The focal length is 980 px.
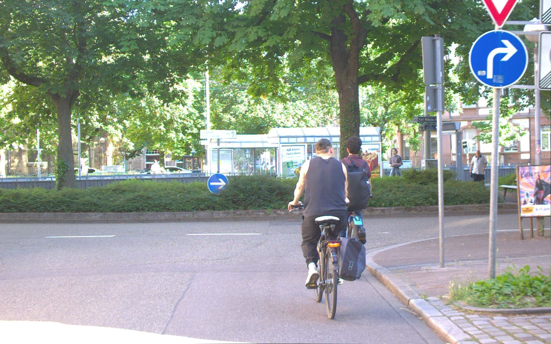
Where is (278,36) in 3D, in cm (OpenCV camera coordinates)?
(15, -383, 2878)

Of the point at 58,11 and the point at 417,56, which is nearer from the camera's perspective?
the point at 58,11

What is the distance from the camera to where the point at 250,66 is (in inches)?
1303

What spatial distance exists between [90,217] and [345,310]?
18985mm

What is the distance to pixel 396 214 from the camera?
25970 millimetres

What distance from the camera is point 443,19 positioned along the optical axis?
27433mm

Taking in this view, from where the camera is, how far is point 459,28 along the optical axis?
32485 mm

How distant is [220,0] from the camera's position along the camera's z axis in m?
25.6

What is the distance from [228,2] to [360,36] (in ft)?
12.7

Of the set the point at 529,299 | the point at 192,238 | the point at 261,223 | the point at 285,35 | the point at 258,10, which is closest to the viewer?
the point at 529,299

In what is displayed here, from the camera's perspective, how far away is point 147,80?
32.8 meters

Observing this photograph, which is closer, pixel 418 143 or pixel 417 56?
pixel 417 56

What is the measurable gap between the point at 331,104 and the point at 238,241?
163ft

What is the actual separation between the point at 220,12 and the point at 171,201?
17.4 ft

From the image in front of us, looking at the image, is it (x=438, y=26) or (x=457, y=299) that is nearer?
(x=457, y=299)

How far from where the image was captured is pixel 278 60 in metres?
30.2

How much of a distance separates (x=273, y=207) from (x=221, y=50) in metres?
5.20

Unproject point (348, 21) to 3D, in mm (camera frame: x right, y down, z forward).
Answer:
(2192, -4306, 28955)

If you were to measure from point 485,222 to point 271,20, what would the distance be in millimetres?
8947

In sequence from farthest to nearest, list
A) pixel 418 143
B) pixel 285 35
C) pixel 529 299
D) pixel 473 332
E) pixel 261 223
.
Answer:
1. pixel 418 143
2. pixel 285 35
3. pixel 261 223
4. pixel 529 299
5. pixel 473 332

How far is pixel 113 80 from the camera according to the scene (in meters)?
29.3

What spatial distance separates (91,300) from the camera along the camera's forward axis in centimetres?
1079

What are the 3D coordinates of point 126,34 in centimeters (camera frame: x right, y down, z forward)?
(-484, -437, 3222)
